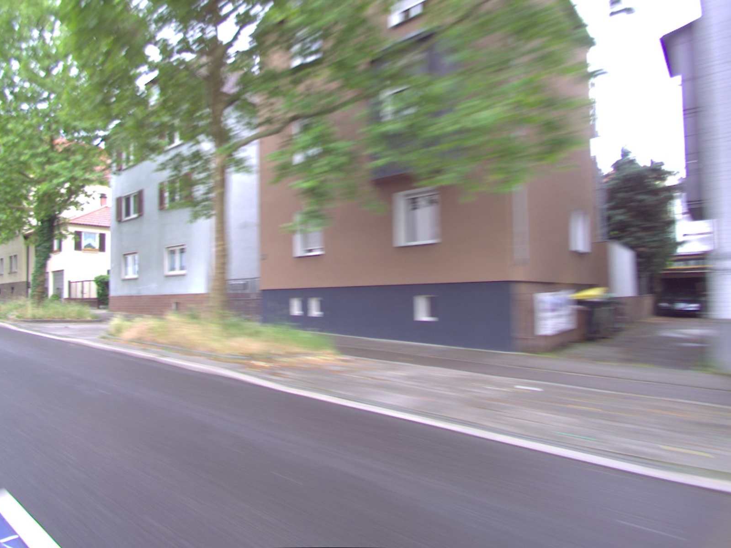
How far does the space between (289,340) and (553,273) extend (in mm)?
8434

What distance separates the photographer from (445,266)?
12188 mm

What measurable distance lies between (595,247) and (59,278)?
3323 centimetres

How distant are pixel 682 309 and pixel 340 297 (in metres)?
19.7

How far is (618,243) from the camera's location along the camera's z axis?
18.9 metres

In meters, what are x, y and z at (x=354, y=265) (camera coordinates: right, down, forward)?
(-0.35, -0.25, 14.03)

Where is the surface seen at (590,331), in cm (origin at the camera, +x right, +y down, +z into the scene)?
(668, 167, 1413)

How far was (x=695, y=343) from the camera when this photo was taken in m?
13.7

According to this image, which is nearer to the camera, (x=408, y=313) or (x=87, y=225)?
(x=408, y=313)

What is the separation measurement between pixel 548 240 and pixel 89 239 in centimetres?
3078

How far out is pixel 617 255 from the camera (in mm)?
18716

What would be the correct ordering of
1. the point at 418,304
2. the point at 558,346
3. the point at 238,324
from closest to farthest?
the point at 238,324
the point at 558,346
the point at 418,304

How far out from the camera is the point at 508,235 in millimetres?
11179

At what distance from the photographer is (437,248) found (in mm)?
12333

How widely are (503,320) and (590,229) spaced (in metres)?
8.59

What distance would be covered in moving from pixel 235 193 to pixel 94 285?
57.8ft

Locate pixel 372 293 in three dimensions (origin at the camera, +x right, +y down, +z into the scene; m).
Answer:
(0.18, 0.57, 13.60)

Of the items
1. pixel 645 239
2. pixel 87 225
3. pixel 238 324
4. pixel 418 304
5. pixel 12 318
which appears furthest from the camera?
pixel 87 225

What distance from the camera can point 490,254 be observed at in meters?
11.4

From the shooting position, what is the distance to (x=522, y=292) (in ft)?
36.9

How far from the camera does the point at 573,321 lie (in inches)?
488

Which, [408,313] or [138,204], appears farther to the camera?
[138,204]

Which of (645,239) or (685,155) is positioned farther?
(645,239)
